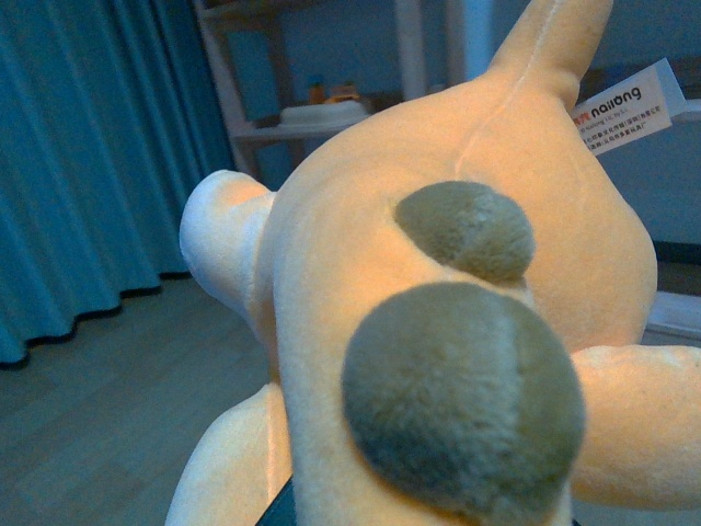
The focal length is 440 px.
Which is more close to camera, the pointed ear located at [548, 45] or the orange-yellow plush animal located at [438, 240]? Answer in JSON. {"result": "orange-yellow plush animal"}
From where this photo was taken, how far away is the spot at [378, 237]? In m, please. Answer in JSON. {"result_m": 0.071}
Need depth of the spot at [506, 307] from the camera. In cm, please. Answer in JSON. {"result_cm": 6.3}
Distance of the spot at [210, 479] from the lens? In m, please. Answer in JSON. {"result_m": 0.113}
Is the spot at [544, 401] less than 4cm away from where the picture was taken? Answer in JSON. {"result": false}
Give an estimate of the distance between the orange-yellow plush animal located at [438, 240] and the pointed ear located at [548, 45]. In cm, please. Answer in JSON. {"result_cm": 10.4}
